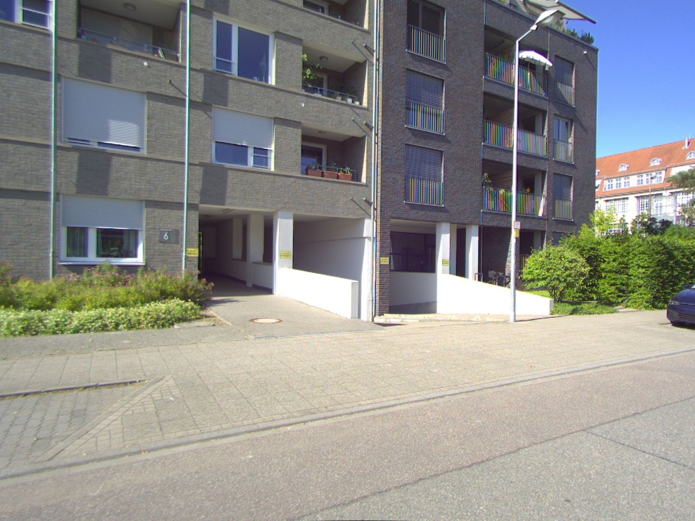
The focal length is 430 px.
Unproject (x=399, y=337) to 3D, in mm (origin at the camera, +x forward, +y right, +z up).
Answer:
(8165, 999, -1419)

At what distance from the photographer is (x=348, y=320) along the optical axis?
33.2 ft

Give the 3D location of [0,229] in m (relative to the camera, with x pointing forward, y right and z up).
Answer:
(11.35, -8.89, 0.76)

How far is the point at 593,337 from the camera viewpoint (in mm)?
8796

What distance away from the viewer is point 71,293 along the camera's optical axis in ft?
31.7

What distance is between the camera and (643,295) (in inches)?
590

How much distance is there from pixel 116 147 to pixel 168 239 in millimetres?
2883

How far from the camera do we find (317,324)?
9364mm

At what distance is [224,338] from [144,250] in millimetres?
6625

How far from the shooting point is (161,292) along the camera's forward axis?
11243 millimetres

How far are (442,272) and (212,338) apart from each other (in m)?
12.0

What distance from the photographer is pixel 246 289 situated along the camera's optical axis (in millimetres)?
15636

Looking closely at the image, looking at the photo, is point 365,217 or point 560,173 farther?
point 560,173

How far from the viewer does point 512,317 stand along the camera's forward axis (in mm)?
11534

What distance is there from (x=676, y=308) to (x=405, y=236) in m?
16.6

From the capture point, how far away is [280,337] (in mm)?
7984

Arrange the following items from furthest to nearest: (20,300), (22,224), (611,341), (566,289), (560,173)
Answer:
(560,173)
(566,289)
(22,224)
(20,300)
(611,341)

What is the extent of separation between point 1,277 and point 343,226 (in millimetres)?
11109

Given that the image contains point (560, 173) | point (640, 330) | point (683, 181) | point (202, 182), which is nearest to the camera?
point (640, 330)

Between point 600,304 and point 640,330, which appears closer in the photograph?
point 640,330

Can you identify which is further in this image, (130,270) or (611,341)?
(130,270)

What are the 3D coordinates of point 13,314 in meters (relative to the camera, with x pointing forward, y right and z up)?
(8.06, -6.10, -0.96)

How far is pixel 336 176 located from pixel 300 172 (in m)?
1.53
